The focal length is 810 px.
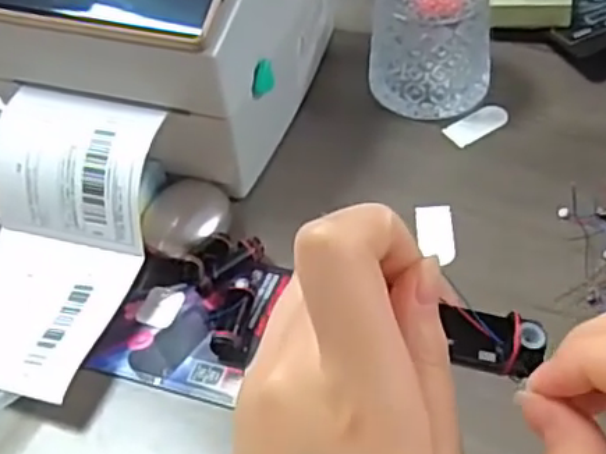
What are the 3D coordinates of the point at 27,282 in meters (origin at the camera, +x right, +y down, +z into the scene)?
(-0.168, 0.034, 0.512)

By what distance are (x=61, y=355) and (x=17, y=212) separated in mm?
102

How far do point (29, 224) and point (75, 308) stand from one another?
2.60 inches

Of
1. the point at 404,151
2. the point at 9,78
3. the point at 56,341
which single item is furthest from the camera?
the point at 404,151

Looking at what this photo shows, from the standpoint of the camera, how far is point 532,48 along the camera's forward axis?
2.054 ft

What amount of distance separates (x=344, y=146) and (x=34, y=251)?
22.3 cm

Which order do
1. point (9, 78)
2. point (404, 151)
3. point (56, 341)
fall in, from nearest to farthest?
point (56, 341) → point (9, 78) → point (404, 151)

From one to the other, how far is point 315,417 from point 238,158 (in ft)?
1.14

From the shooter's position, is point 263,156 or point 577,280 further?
point 263,156

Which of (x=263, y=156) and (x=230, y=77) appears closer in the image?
(x=230, y=77)

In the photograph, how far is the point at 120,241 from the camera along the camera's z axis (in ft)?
1.64

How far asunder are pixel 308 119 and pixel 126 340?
0.733ft

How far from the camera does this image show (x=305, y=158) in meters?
0.59

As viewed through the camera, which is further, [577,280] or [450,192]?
[450,192]

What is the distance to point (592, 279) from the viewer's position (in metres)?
0.48

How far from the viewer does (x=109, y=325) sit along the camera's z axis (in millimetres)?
483

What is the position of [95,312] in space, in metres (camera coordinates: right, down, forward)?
(-0.121, 0.051, 0.487)

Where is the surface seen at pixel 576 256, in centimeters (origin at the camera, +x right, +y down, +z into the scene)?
(17.1, 1.9, 49.3)

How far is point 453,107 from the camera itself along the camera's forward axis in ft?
1.92

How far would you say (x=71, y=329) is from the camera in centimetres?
48.1

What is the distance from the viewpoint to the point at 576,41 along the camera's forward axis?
603 mm

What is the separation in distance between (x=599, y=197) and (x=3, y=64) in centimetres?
38.8

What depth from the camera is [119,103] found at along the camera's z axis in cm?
50.3
